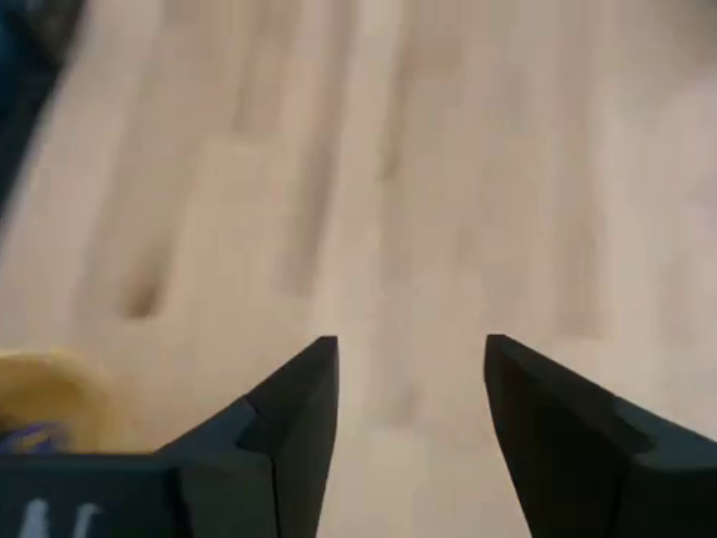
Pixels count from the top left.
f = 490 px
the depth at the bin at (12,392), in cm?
23.6
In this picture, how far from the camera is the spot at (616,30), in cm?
47.4
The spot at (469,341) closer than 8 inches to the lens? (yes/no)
no
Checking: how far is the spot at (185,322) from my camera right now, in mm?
293
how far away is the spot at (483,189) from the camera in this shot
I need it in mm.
380
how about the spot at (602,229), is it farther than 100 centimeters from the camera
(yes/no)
no
